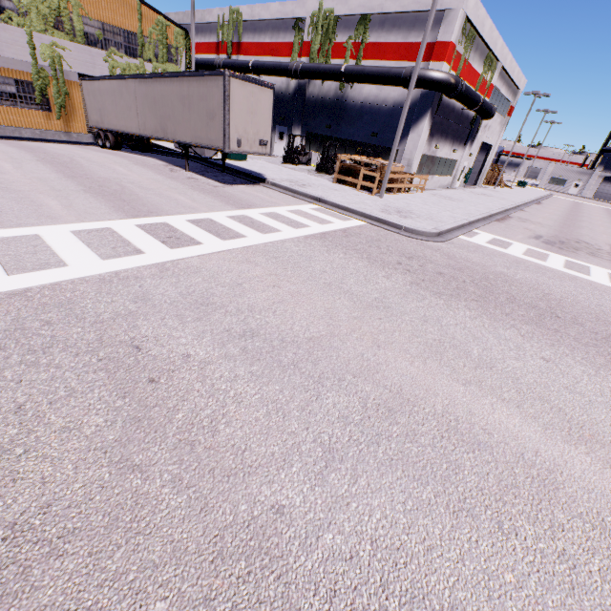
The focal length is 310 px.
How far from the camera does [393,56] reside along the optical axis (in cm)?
2064

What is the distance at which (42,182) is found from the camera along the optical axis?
32.0 feet

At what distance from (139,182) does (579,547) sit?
14530mm

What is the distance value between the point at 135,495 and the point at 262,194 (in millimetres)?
13046

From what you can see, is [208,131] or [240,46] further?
[240,46]

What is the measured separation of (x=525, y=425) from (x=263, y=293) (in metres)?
4.53

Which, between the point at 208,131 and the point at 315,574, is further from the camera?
the point at 208,131

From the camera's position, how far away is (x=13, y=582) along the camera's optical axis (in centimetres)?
201

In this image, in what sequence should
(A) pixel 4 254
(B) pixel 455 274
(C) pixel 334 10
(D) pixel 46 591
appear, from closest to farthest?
(D) pixel 46 591, (A) pixel 4 254, (B) pixel 455 274, (C) pixel 334 10

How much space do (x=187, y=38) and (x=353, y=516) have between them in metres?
31.2

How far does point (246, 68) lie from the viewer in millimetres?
27109

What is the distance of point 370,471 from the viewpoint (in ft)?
10.2

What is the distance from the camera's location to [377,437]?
11.4 ft

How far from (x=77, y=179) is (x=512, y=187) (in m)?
56.1

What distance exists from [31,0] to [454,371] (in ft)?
91.2

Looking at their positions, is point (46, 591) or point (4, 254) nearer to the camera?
point (46, 591)

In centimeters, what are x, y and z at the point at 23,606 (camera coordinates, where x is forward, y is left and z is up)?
(192, 178, -190)

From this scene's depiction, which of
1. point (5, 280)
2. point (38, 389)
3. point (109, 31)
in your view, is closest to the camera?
point (38, 389)

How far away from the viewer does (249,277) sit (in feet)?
21.0

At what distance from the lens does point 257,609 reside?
209 centimetres

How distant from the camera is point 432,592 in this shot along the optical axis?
233 cm

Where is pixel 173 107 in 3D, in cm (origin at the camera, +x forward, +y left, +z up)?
(1434, 620, 930)

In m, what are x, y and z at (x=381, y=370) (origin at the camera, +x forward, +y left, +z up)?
(4.49, -1.12, -0.96)
